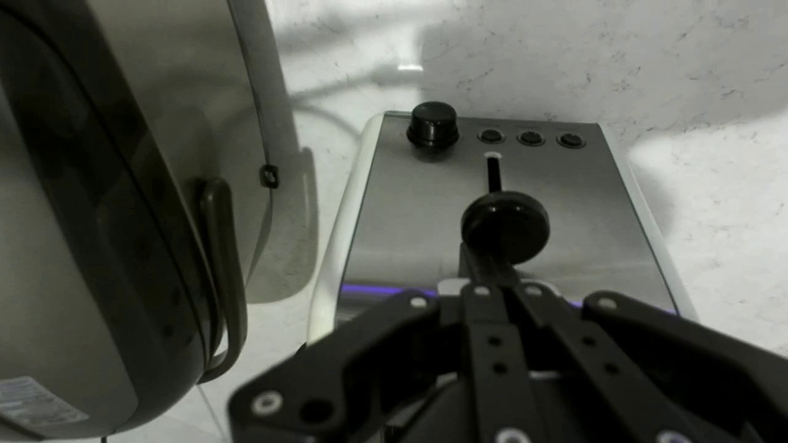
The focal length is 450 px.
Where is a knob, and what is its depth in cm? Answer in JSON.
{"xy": [433, 126], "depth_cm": 24.4}
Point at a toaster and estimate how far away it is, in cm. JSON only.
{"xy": [424, 203], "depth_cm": 21.7}
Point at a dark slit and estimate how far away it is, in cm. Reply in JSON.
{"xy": [494, 175], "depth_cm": 23.4}
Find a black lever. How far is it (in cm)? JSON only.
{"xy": [508, 215], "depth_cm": 16.1}
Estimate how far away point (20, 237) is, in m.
0.14
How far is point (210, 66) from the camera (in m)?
0.21
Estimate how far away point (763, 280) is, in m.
0.38
